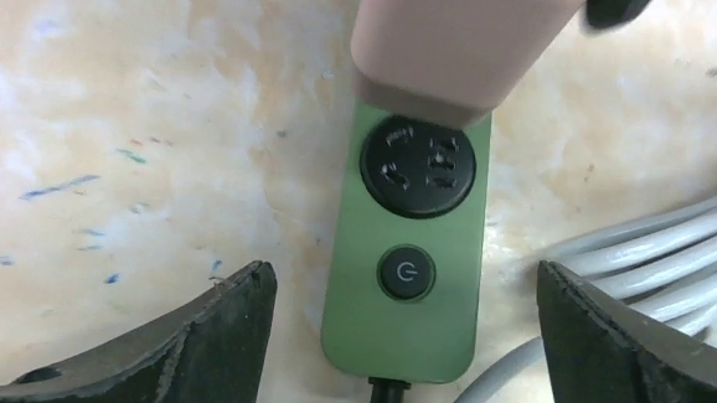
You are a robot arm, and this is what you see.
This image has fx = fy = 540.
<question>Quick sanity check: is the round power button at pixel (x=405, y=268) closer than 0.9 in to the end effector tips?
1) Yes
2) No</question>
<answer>1)</answer>
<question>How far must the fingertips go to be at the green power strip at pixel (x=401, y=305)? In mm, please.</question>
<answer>12 mm</answer>
